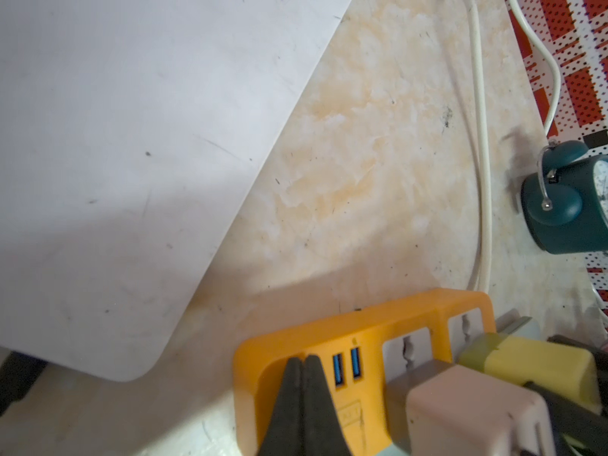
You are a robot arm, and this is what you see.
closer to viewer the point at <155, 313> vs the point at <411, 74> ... the point at <155, 313>
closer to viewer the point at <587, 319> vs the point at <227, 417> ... the point at <227, 417>
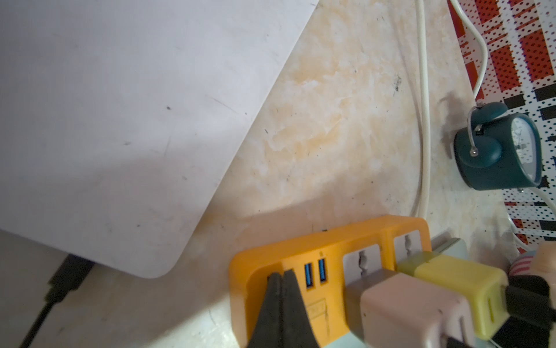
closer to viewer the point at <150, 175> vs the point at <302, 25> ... the point at <150, 175>
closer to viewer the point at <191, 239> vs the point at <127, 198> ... the point at <127, 198>
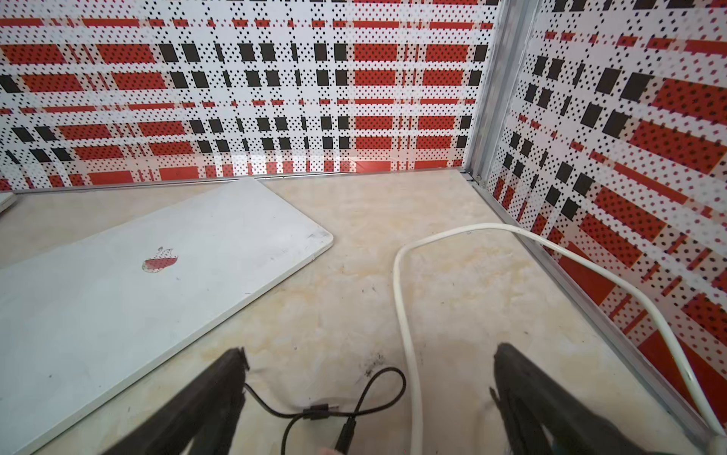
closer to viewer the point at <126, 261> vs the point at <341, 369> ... the point at <341, 369>
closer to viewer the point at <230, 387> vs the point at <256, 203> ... the point at <230, 387>
